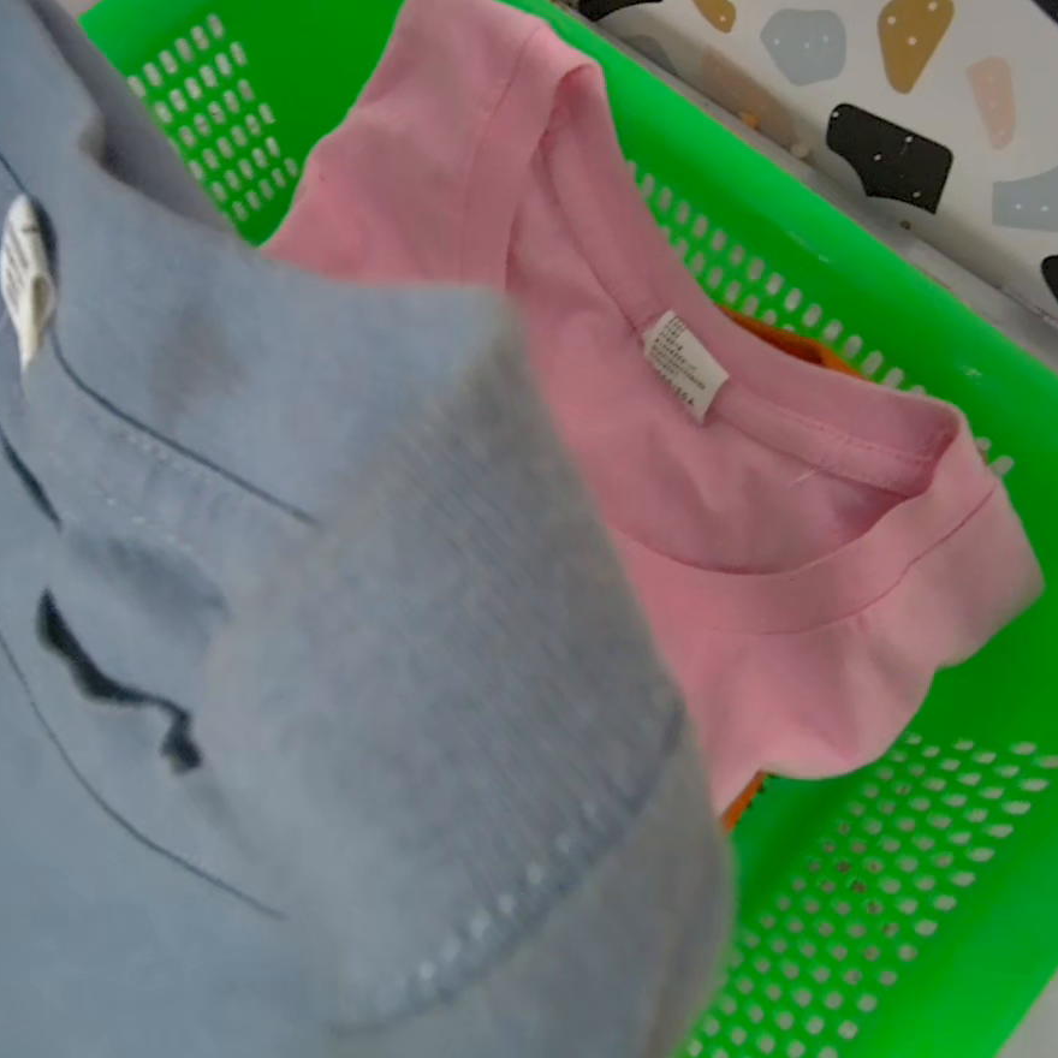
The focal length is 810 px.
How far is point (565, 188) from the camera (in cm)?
26.4
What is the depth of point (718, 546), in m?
0.246
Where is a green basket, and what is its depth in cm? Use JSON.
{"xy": [928, 875], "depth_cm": 20.5}
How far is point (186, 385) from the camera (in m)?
0.090
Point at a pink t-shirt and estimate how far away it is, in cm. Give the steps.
Location: (816, 530)
Opposite edges: (387, 52), (917, 707)
Apparent size = sqrt((917 - 387)^2 + (707 - 52)^2) = 843 px
Real size ≈ 24.3 cm
Distance = focal length * real size / apparent size = 810 * 24.3 / 843 = 23.3 cm
